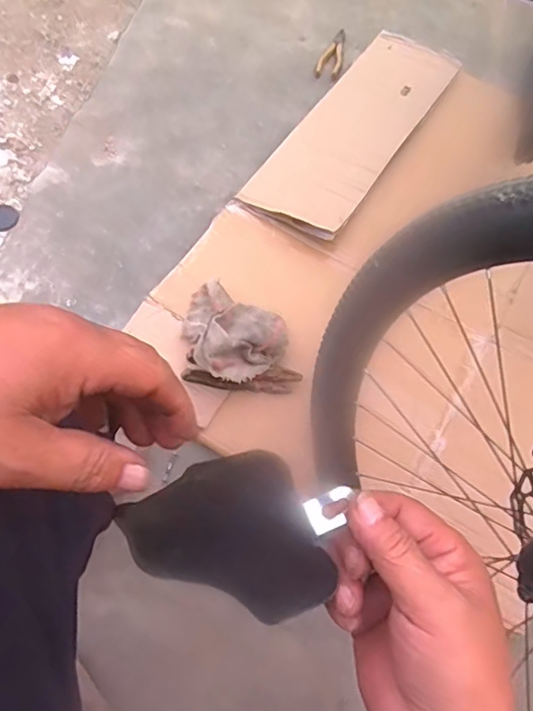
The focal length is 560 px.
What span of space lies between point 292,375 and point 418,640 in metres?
0.60

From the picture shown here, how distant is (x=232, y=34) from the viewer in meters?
1.23

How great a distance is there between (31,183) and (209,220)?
35.0cm

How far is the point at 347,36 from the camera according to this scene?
1226mm

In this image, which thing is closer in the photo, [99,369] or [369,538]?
[99,369]

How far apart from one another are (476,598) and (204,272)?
0.76 metres

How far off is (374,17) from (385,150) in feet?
1.43

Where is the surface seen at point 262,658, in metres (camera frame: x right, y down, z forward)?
(-0.005, 0.376, 0.702)

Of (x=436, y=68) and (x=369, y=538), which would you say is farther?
(x=436, y=68)

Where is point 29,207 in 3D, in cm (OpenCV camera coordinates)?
(-43.1, -27.0, 102.9)

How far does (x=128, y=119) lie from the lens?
110.8 cm

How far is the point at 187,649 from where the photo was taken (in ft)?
2.37

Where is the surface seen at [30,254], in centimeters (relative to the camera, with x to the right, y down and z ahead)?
(-41.1, -17.6, 98.3)

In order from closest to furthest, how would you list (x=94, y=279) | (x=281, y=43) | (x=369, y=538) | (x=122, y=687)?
1. (x=369, y=538)
2. (x=122, y=687)
3. (x=94, y=279)
4. (x=281, y=43)

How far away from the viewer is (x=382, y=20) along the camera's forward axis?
1.25m

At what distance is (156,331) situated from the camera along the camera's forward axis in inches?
34.19

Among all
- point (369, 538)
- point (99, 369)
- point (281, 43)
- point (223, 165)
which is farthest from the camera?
point (281, 43)

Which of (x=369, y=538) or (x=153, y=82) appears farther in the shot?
(x=153, y=82)

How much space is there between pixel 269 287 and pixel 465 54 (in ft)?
2.30

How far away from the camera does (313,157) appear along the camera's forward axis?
40.48 inches

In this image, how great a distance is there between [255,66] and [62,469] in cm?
115.4

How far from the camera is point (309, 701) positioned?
68.8 centimetres

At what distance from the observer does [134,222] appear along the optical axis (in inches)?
39.82
